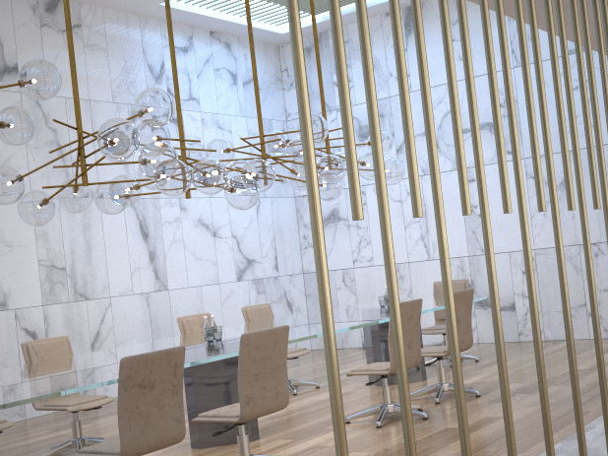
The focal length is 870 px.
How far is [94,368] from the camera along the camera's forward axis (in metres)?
6.06

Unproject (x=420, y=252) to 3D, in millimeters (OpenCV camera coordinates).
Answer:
(1730, 365, 12879)

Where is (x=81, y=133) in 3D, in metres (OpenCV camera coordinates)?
(-1.58, -0.67, 6.28)

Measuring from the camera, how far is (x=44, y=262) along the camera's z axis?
33.9 feet

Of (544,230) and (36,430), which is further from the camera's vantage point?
(544,230)

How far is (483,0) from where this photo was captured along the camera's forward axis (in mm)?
2326

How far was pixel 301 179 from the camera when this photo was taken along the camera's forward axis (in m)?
8.60

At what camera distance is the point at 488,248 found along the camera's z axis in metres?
2.19

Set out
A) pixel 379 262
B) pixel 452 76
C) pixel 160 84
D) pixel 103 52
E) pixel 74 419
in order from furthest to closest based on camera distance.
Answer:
pixel 379 262, pixel 160 84, pixel 103 52, pixel 74 419, pixel 452 76

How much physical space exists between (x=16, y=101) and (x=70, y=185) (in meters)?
4.24

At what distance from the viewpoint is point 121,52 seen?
11.7 metres

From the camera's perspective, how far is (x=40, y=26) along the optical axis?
1068 centimetres

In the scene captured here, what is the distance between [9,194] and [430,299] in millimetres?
5065

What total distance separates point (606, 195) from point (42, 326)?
841 cm

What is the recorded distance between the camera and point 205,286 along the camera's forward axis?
12.4 metres

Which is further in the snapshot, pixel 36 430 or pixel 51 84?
pixel 36 430

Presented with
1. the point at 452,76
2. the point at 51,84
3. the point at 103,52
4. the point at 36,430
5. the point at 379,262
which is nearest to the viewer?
the point at 452,76

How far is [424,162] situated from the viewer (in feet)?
42.0

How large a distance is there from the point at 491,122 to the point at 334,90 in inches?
109

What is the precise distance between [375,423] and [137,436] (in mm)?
2850

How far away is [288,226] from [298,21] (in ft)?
40.8

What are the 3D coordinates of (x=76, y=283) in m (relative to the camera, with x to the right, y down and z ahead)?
(-2.76, 0.67, 10.65)

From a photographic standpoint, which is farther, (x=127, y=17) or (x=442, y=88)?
(x=442, y=88)
